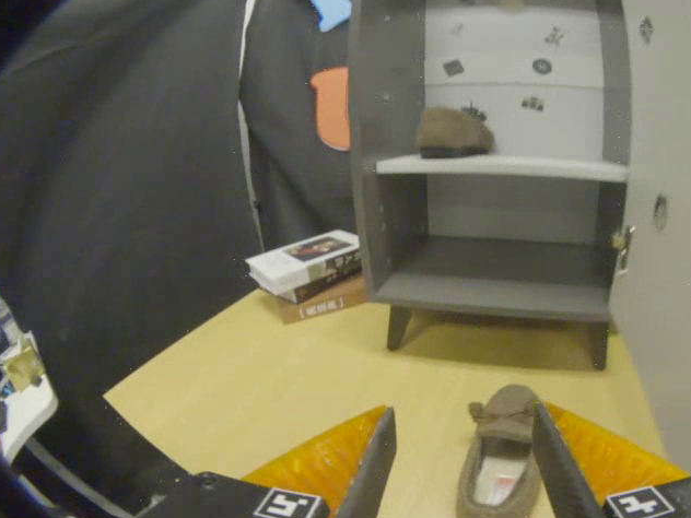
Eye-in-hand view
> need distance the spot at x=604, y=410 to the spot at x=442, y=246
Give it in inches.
roughly 17.5 inches
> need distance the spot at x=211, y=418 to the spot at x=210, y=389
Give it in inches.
roughly 3.0 inches
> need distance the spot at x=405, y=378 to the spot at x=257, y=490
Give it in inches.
roughly 18.3 inches
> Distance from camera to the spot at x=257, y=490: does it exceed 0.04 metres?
yes
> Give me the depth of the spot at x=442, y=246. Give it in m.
roughly 0.658 metres
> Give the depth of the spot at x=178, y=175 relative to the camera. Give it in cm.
roughly 98.6 centimetres
